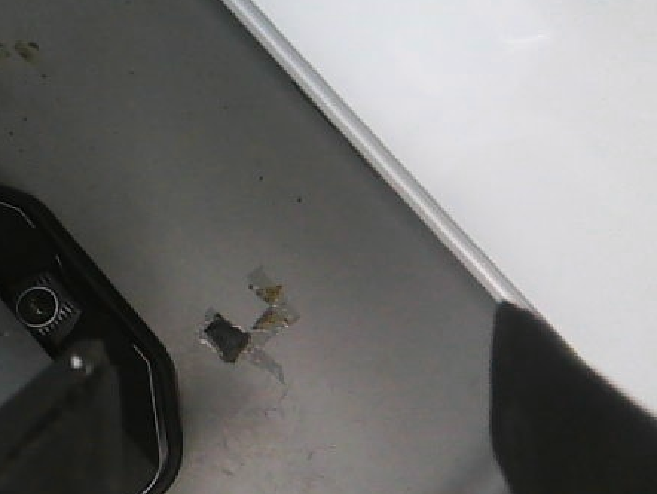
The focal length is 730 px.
From the grey floor located at x=167, y=146 to the spot at x=408, y=289 it is 0.41 m.
The direct distance between the spot at x=295, y=307 and the spot at x=388, y=323 works out to 0.14 m.
The estimated distance from the spot at x=186, y=182 to the spot at x=83, y=85 is 0.21 m.
The distance separating the spot at x=158, y=24 and the spot at x=320, y=447 is roughly 0.67 m.
